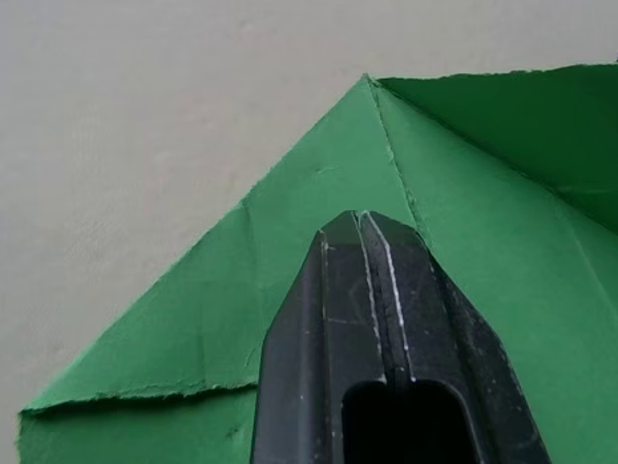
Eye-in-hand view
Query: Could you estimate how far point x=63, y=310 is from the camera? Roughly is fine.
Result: 8cm.
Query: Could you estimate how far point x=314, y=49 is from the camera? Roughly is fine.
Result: 13cm.
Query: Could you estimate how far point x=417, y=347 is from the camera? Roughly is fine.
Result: 6cm.
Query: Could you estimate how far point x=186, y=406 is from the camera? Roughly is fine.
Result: 8cm.
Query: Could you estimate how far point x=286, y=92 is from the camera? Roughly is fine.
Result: 12cm.
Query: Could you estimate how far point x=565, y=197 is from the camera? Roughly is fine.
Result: 12cm.
